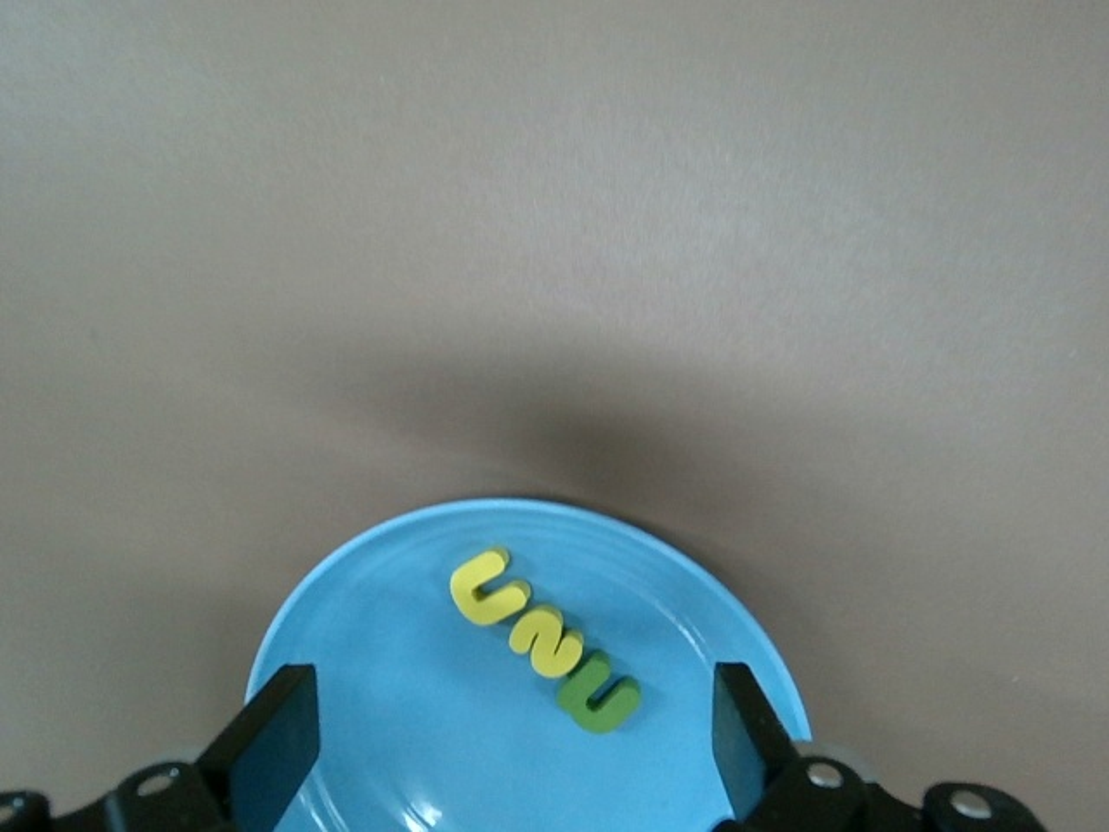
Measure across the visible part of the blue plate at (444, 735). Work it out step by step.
Real size: about 17.7 cm
Edge pixels: (255, 665), (782, 665)
Size in pixels = 782 - 255 = 527 px
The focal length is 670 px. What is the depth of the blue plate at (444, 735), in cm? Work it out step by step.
Depth = focal length * real size / size in pixels = 670 * 17.7 / 527 = 22.5 cm
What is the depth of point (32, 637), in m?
0.271
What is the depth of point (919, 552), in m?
0.223
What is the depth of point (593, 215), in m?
0.219
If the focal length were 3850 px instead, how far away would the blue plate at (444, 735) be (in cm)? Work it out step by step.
Depth = focal length * real size / size in pixels = 3850 * 17.7 / 527 = 129.3 cm
